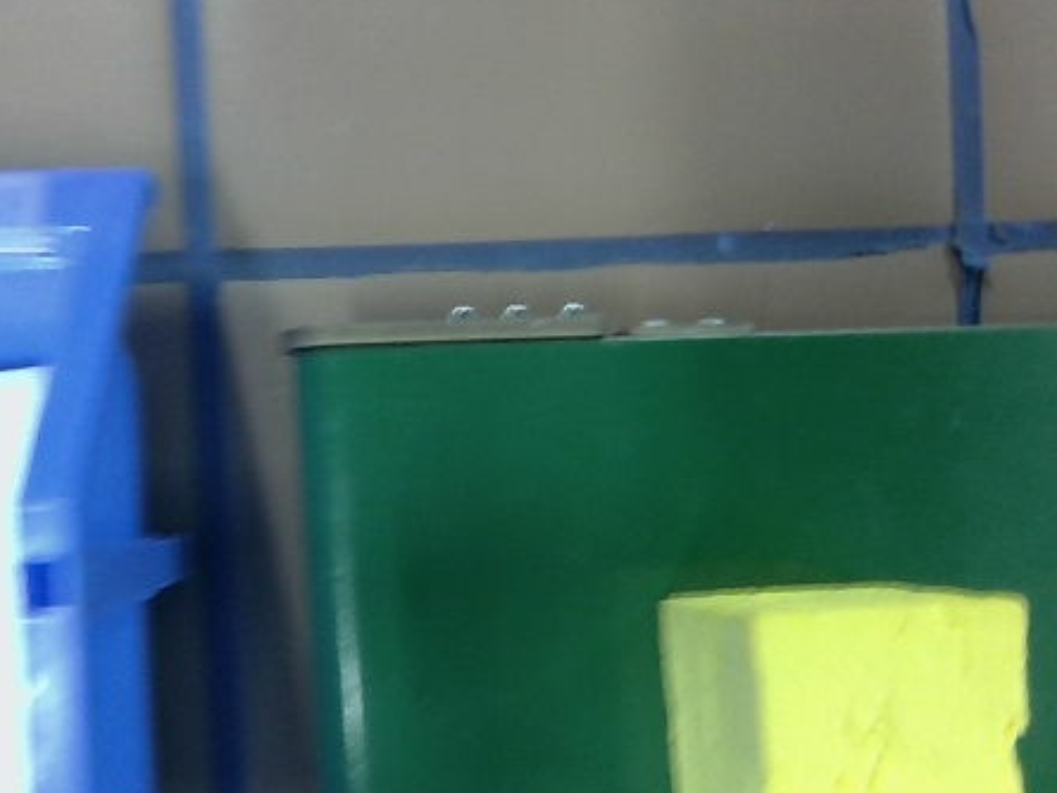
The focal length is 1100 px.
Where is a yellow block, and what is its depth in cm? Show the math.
Location: (855, 744)
Edges: (670, 758), (1022, 735)
Span in pixels = sqrt((1022 - 670)^2 + (758 - 735)^2) = 353 px
Physical span ≈ 7.9 cm
Distance = focal length * physical span / span in pixels = 1100 * 7.9 / 353 = 24.6 cm
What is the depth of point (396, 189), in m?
0.35
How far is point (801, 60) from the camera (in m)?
0.35
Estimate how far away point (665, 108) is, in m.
0.35
